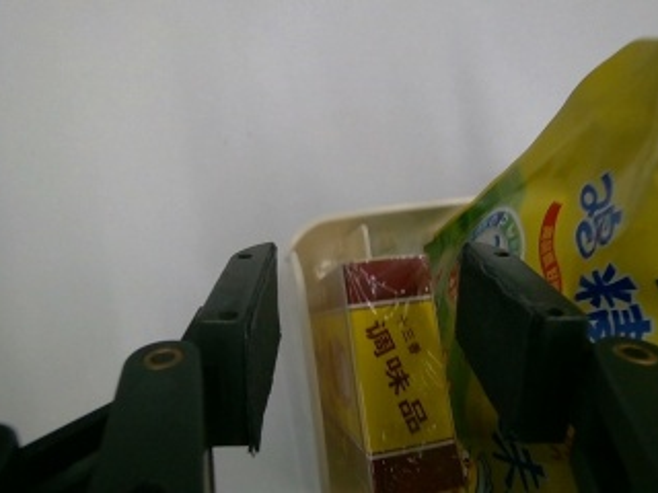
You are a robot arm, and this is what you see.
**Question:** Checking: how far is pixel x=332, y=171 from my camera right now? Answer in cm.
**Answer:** The depth is 25.1 cm.

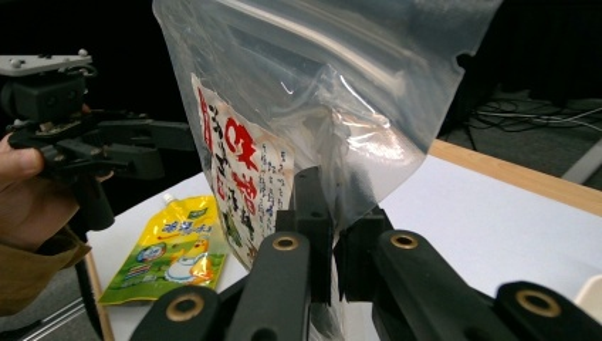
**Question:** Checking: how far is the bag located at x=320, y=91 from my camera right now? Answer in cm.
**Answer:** The depth is 8.8 cm.

